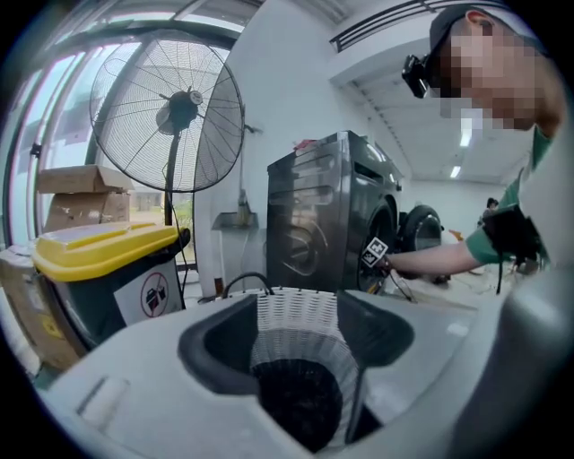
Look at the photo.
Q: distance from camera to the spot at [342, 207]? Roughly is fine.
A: Its depth is about 0.34 metres.
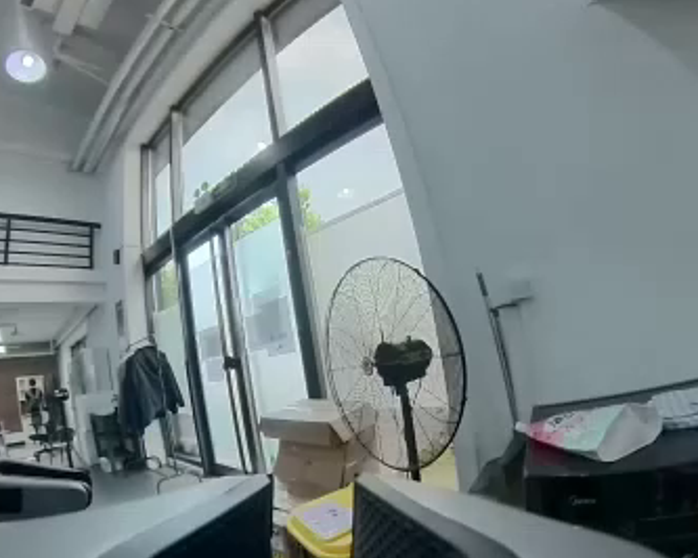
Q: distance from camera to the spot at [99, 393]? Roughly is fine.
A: Its depth is about 3.24 metres.
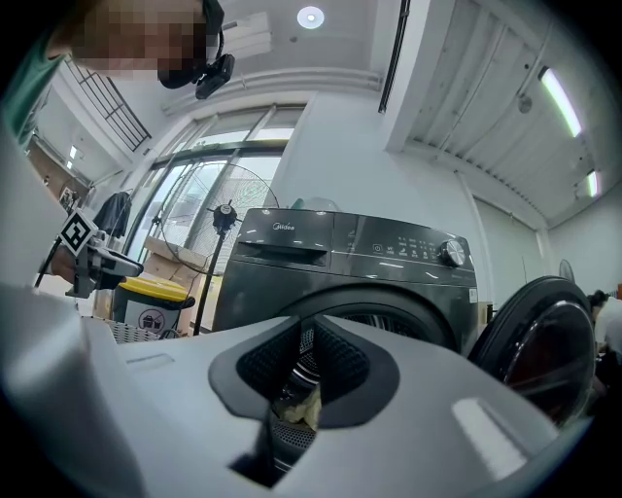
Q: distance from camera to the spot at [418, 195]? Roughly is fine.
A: Its depth is about 1.23 metres.
